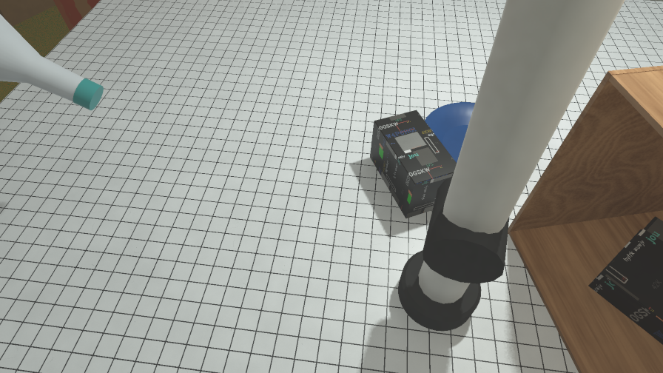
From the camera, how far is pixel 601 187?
1.525 ft

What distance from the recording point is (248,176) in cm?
57.6

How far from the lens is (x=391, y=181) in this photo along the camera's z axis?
0.55 meters

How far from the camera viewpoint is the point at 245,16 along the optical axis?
2.786 ft

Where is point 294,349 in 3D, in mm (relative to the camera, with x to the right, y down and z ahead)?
(-39, 172, 428)

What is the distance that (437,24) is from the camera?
83.4 centimetres

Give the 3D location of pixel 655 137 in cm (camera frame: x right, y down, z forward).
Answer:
(32.5, -4.9, 40.5)

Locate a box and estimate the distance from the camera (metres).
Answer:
[410, 160], 0.498 metres

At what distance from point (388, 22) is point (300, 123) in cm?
34.9

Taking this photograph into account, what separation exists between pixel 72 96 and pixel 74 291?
0.726 feet

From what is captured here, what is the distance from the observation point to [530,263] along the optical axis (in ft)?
1.60

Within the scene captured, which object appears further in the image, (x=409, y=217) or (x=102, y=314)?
(x=409, y=217)

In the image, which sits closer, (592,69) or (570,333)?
(570,333)

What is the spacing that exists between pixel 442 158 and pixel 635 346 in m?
0.28

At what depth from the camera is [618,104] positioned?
0.36m

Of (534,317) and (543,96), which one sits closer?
(543,96)

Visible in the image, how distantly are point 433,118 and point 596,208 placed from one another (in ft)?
0.82

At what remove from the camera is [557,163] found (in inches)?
16.27
